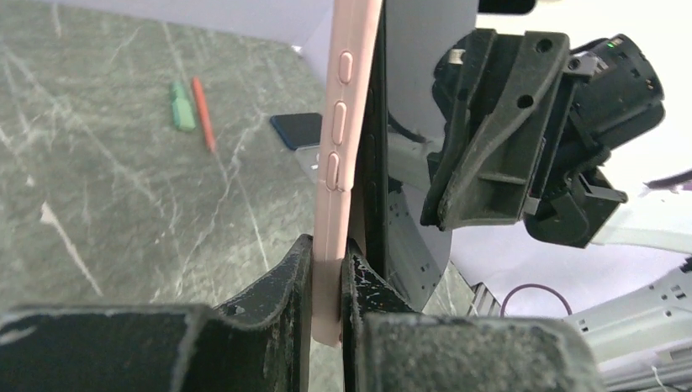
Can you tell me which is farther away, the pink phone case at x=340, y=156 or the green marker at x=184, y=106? I think the green marker.
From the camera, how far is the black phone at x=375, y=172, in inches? 5.2in from the camera.
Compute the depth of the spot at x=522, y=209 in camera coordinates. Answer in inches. 7.8in or so.
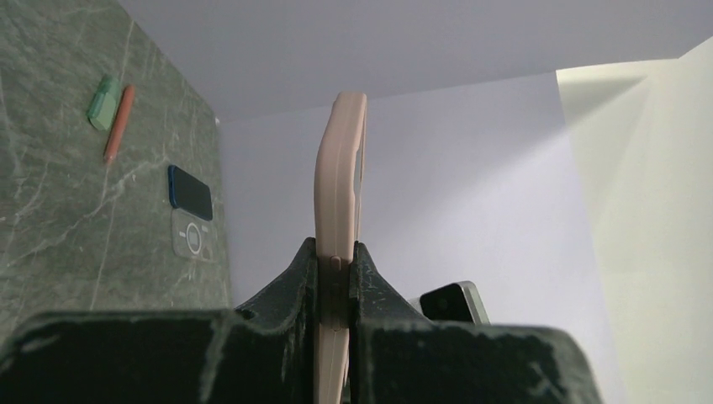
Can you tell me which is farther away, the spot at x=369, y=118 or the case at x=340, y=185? I think the spot at x=369, y=118.
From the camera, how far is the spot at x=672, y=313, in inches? 35.4in from the camera.
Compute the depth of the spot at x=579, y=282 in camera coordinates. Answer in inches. 33.8in or so.
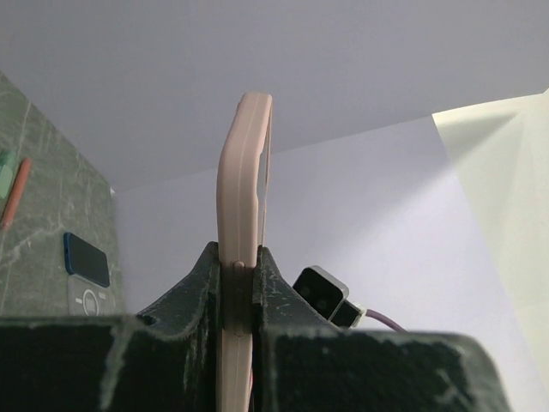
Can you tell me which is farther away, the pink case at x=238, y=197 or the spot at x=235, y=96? I think the spot at x=235, y=96.
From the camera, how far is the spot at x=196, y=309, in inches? 3.3in from the camera.
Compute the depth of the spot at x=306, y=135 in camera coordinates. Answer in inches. 37.6in or so.
